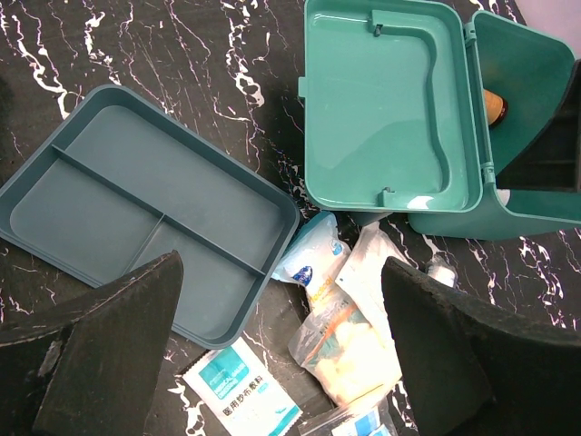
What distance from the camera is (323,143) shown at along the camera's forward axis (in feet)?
1.03

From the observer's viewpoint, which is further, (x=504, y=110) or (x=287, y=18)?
(x=504, y=110)

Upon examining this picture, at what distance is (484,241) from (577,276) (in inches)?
7.15

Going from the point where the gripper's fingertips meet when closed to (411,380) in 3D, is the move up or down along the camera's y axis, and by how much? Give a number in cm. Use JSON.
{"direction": "down", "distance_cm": 3.2}

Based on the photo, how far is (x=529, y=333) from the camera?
7.1 centimetres

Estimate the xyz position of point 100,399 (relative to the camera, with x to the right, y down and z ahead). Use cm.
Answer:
(-4.5, 4.4, 8.6)

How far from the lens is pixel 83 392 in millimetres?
78

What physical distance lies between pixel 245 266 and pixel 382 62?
24.1 centimetres

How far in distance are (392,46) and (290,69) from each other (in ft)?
0.38

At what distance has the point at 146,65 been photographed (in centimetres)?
35.1

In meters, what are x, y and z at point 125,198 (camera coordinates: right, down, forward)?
(-0.140, -0.020, 0.315)

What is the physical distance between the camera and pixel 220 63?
380 millimetres

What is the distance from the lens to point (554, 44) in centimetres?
39.6

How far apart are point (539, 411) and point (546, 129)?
0.32 m

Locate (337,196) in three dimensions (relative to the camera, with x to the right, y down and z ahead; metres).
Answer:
(0.045, -0.020, 0.304)

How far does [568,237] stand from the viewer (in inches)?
20.49

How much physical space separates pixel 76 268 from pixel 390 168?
28.3 cm

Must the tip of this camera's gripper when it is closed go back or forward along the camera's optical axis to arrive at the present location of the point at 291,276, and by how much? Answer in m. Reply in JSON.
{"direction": "forward", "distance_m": 0.176}

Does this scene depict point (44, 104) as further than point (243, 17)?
No

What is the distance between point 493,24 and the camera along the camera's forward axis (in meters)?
0.37

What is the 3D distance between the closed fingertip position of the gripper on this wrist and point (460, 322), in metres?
0.08

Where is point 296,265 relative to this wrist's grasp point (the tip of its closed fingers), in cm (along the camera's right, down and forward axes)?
(1.3, 2.2, 17.8)

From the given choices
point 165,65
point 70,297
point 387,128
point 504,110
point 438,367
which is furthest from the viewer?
point 504,110

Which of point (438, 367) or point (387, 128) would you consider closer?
point (438, 367)

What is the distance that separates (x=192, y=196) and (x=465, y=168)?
254 millimetres

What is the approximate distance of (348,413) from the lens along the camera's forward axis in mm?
322

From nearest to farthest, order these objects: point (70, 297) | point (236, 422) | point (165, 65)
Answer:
point (70, 297) < point (236, 422) < point (165, 65)
